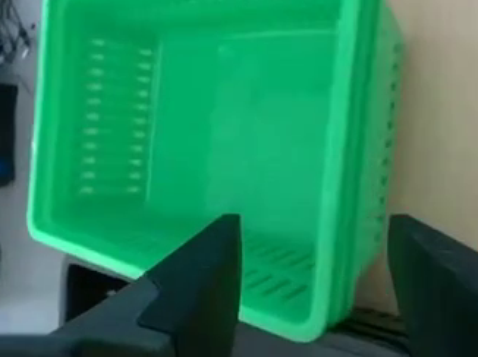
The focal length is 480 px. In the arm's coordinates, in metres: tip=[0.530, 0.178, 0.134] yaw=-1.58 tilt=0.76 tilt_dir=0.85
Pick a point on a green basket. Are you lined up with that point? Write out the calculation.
Green basket: at (210, 123)
Spot straight below the gripper: (437, 229)
Error right in the picture ≈ -0.113 m
Error up in the picture ≈ 0.053 m
Picture right, in the arm's axes = (cos(yaw), sin(yaw)) = (cos(-1.58), sin(-1.58)) = (-0.009, -1.000)
Picture up, in the arm's axes = (-sin(yaw), cos(yaw)) = (1.000, -0.009)
Move = error right × picture right + error up × picture up = -0.113 × (-0.009, -1.000) + 0.053 × (1.000, -0.009) = (0.054, 0.113) m
New position = tip + move = (0.530, 0.178) + (0.054, 0.113) = (0.584, 0.291) m
Distance to move = √(0.054² + 0.113²) = 0.125 m
Lined up (within 0.02 m)? 0.125 ≥ 0.02, so no
